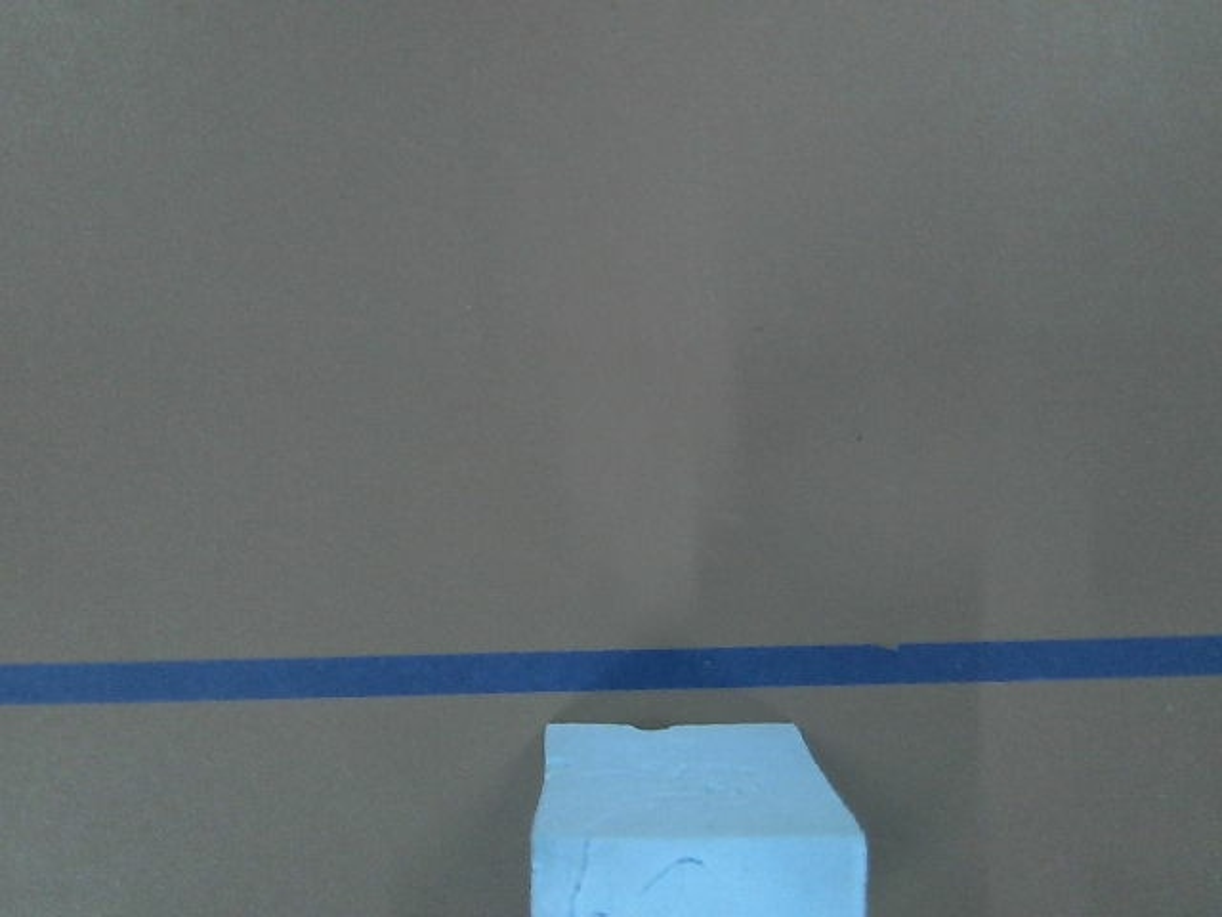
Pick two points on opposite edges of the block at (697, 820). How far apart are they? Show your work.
Real size ≈ 5.9 cm
Edges: (535, 820), (854, 820)
Size in the image = 854 − 535 = 319 px
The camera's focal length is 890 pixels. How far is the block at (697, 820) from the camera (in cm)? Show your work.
Distance from the camera = focal length × real size / size in the image = 890 × 5.9 / 319 = 16.5 cm
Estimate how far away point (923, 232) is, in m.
0.210
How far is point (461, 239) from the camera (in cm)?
20.9
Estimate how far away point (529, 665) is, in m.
0.216
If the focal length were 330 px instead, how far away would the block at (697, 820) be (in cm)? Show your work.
Distance from the camera = focal length × real size / size in the image = 330 × 5.9 / 319 = 6.1 cm
